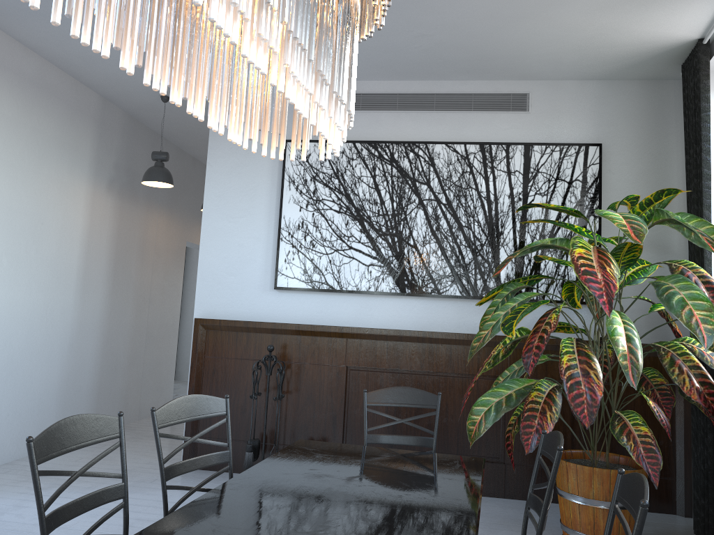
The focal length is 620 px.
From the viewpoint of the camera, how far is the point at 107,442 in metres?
5.85

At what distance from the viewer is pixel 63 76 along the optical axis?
17.8ft

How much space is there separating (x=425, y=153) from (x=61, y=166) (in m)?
3.20

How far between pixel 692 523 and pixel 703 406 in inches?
68.2

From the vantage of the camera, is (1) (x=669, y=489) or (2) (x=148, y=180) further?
(2) (x=148, y=180)

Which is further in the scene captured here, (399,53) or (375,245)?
(375,245)

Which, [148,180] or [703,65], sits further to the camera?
[148,180]

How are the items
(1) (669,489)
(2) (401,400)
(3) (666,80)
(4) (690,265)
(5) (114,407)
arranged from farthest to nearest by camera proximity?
(5) (114,407) → (3) (666,80) → (1) (669,489) → (4) (690,265) → (2) (401,400)

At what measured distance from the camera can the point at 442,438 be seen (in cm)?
483

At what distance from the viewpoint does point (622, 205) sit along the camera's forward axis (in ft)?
15.9

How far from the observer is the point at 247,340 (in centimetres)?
510

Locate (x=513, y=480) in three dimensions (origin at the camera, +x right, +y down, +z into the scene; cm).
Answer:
(118, 180, 467)

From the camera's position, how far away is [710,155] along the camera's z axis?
13.4ft

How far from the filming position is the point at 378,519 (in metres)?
1.87

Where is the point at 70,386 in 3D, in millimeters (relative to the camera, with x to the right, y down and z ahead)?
(-2647, 1335, 5715)

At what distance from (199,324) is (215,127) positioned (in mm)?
4028

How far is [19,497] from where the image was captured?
408cm

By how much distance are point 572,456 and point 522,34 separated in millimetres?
2848

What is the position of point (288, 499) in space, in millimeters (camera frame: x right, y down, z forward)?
(-224, 839, 2014)

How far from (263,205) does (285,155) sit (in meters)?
0.47

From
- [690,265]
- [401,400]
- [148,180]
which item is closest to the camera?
[401,400]

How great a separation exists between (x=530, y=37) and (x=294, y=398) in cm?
327

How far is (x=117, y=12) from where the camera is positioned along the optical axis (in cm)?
102
